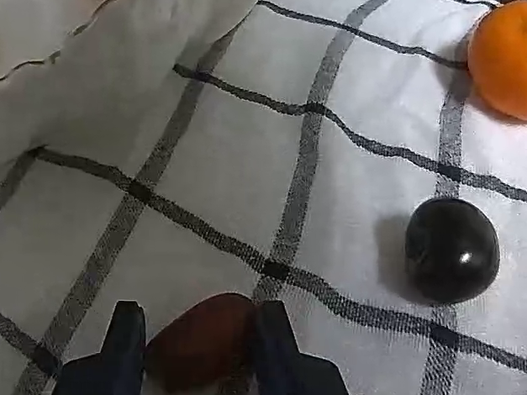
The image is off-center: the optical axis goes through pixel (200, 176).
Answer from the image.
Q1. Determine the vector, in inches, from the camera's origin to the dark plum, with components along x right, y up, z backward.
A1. (2.5, -0.6, -4.6)

